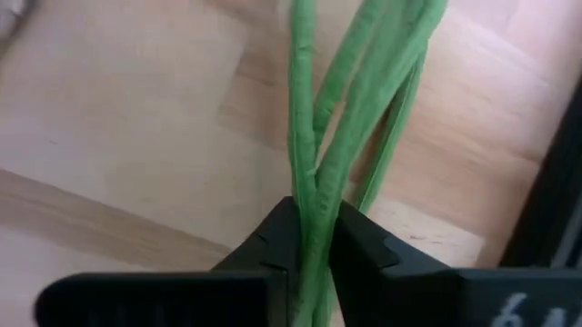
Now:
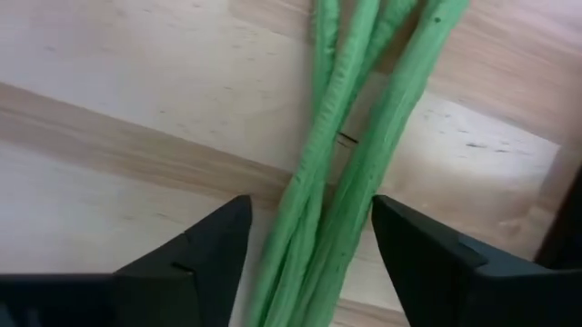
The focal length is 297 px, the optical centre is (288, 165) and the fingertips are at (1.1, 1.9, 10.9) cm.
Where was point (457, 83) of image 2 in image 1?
[401, 186]
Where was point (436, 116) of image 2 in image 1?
[385, 213]
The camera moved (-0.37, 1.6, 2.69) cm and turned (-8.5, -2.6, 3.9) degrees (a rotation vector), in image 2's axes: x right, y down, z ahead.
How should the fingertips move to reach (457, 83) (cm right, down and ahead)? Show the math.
In image 1: (401, 186)
Lens distortion: small
Corrected for the turn = (401, 186) rotated by (8.5, 2.6, -3.9) degrees = (417, 133)
Shift in y = 133 - 83 = 50 px
Pixels from centre = 133 - 165 = -32 px
Depth = (focal length × move down - pixels from centre × move ahead) / shift = (297 × 1.6 - (-32) × 2.69) / 50 = (475.2 - (-86.08)) / 50 = 561.28 / 50 = 11.2 cm
Right of the camera = (x - centre x) × depth / focal length = (457 - 288) × 11.2 / 297 = 6.4 cm
Down from the camera = (y - centre y) × depth / focal length = (83 - 165) × 11.2 / 297 = -3.1 cm
Offset = (right, down, depth) - fingertips = (6.4, -3.1, 11.2) - (1.1, 1.9, 10.9) = (5.3, -5.0, 0.3) cm
Between the fingers? no
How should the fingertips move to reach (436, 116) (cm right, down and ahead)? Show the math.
In image 1: (385, 213)
Lens distortion: small
Corrected for the turn = (385, 213) rotated by (8.5, 2.6, -3.9) degrees = (401, 162)
Shift in y = 162 - 116 = 46 px
Pixels from centre = 162 - 165 = -3 px
Depth = (focal length × move down - pixels from centre × move ahead) / shift = (297 × 1.6 - (-3) × 2.69) / 46 = (475.2 - (-8.07)) / 46 = 483.27 / 46 = 10.5 cm
Right of the camera = (x - centre x) × depth / focal length = (436 - 288) × 10.5 / 297 = 5.2 cm
Down from the camera = (y - centre y) × depth / focal length = (116 - 165) × 10.5 / 297 = -1.7 cm
Offset = (right, down, depth) - fingertips = (5.2, -1.7, 10.5) - (1.1, 1.9, 10.9) = (4.1, -3.6, -0.4) cm
Between the fingers? no
